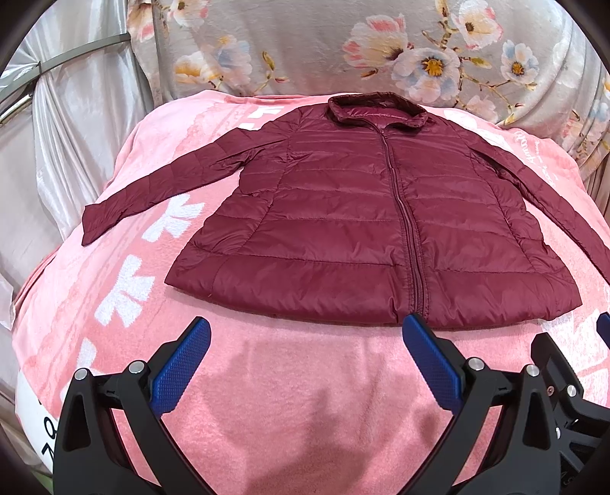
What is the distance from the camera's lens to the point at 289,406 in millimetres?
159

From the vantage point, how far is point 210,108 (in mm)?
552

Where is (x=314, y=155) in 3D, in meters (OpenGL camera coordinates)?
(0.017, 0.161, -0.388)

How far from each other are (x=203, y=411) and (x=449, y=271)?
0.265 m

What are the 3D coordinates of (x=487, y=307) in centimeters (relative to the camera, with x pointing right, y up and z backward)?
(16.9, -5.5, -16.3)

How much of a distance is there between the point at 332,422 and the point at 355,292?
0.375 ft

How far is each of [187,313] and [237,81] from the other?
69.5cm

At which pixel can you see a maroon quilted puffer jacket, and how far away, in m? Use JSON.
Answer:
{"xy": [343, 213], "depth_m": 0.272}

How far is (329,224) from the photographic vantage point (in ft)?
0.854

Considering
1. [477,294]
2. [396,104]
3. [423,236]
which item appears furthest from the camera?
[396,104]

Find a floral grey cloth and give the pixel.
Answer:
(343, 45)

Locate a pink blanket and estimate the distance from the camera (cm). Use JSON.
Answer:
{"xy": [290, 380], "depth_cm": 17.5}

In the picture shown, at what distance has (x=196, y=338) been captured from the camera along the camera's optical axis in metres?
0.092

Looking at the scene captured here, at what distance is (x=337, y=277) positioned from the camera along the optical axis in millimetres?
210

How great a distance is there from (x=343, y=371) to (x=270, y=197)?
24.3 centimetres

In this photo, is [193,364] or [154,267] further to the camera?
[154,267]

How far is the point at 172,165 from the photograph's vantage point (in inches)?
17.46

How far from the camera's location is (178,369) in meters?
0.072

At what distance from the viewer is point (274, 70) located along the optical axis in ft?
1.761

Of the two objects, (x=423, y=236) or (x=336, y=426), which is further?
(x=423, y=236)
